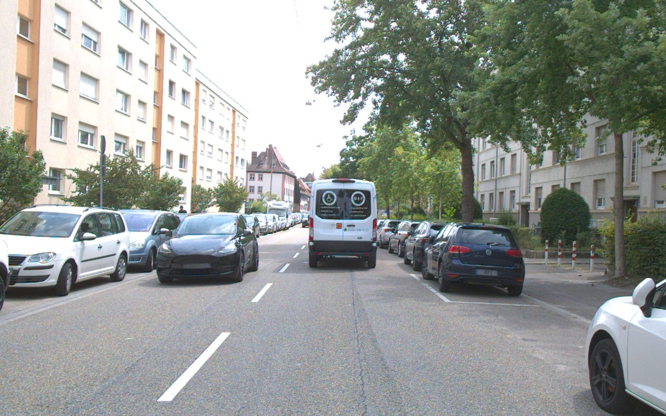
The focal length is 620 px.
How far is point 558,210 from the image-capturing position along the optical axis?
89.3 ft

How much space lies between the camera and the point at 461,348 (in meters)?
7.45

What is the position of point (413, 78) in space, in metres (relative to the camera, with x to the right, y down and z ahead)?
(4.32, -6.57, 32.98)

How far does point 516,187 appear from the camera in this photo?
2062 inches

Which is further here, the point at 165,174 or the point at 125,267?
the point at 165,174

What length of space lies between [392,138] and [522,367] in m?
51.2

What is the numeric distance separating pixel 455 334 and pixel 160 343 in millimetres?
3834

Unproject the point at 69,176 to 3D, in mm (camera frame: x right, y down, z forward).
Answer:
(-14246, -1603, 33860)

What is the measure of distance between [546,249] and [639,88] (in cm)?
963

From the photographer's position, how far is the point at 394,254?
25383mm

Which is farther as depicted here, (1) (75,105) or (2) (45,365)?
(1) (75,105)

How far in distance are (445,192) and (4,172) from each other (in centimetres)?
2724

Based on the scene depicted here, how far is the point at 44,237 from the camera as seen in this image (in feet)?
40.3

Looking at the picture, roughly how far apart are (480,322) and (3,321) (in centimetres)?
718

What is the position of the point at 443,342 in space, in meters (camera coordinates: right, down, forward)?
(1.40, 1.62, 7.81)

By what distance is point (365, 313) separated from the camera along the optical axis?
9.90 meters

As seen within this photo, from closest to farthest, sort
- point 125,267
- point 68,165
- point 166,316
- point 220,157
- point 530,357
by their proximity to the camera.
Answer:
1. point 530,357
2. point 166,316
3. point 125,267
4. point 68,165
5. point 220,157

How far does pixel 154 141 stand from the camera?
49.2m

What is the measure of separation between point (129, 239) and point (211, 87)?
200ft

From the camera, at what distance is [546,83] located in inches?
637

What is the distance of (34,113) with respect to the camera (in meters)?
31.2

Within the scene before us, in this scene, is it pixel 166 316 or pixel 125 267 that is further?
pixel 125 267

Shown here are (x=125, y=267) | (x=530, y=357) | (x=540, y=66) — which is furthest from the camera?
(x=540, y=66)
